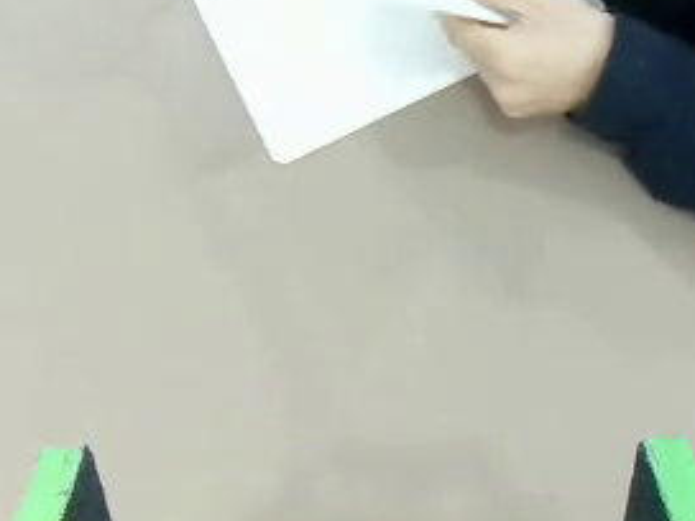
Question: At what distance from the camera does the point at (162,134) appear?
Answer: Depth: 22.8 inches.

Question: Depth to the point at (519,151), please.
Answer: I'd say 22.3 inches.

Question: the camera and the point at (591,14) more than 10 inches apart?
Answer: Yes.

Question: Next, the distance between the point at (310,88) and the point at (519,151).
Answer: ~5.5 inches

